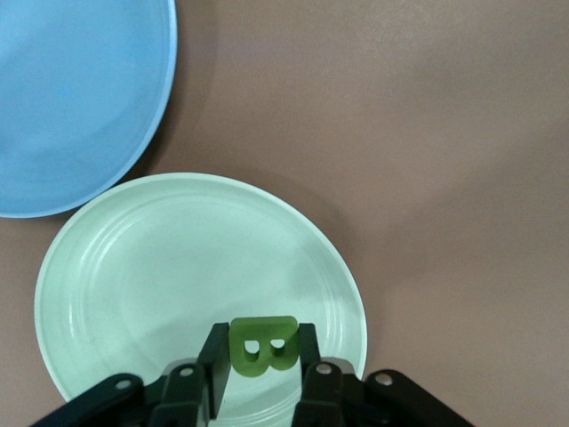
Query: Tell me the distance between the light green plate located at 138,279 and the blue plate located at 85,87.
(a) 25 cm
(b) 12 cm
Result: b
